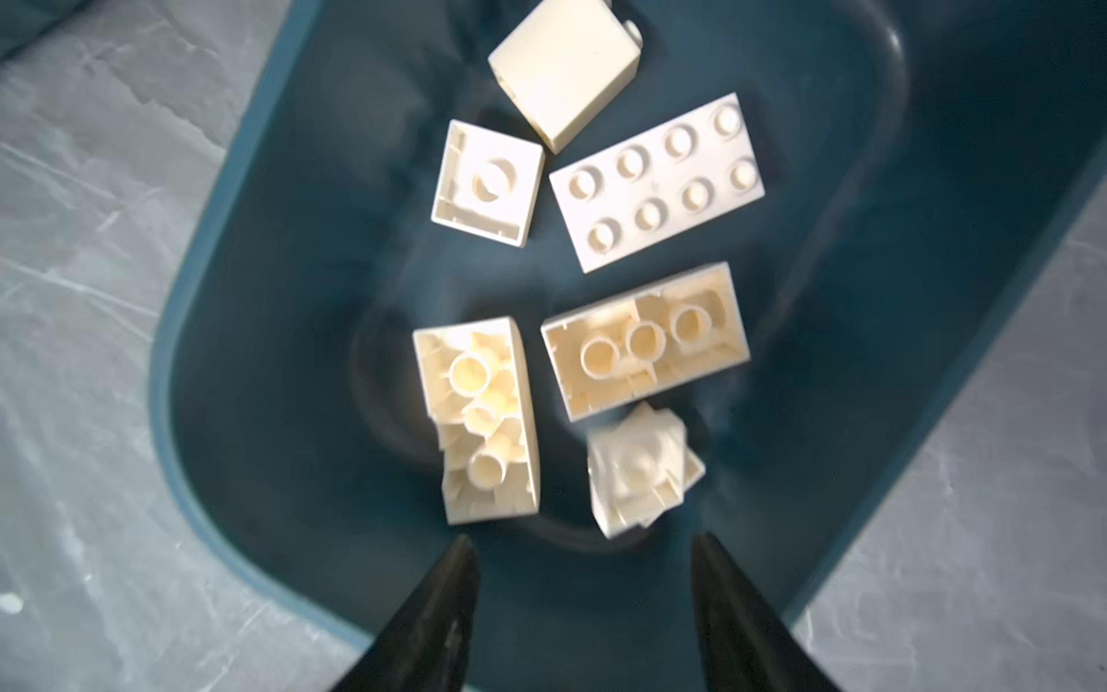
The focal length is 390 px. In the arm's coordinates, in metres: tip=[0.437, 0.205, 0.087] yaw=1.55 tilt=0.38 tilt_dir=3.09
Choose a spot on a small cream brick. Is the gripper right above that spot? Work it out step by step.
Small cream brick: pixel (644, 474)
Spot straight below the gripper: (570, 451)
Offset right in the image ≈ 0.026 m
Offset up in the image ≈ 0.002 m
Image right, in the arm's axes = (cos(yaw), sin(yaw)) = (cos(1.55), sin(1.55)) = (0.021, 1.000)
Image up, in the arm's axes = (-sin(yaw), cos(yaw)) = (-1.000, 0.021)
Move = offset right · image right + offset up · image up = 0.026 · (0.021, 1.000) + 0.002 · (-1.000, 0.021) = (-0.001, 0.026) m
Goal = tip + move = (0.437, 0.205) + (-0.001, 0.026) = (0.436, 0.231) m
Distance to move = √((-0.001)² + 0.026²) = 0.026 m
Lined up (within 0.02 m)? 0.026 ≥ 0.02, so no
